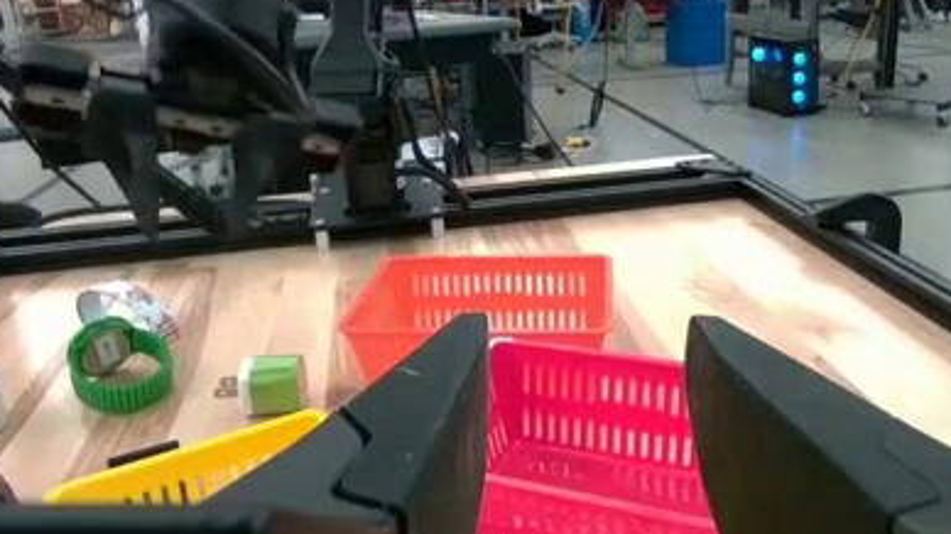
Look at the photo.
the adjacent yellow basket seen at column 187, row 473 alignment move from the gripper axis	Left 14.4cm and down 15.8cm.
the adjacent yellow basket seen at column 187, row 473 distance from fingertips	27.3cm.
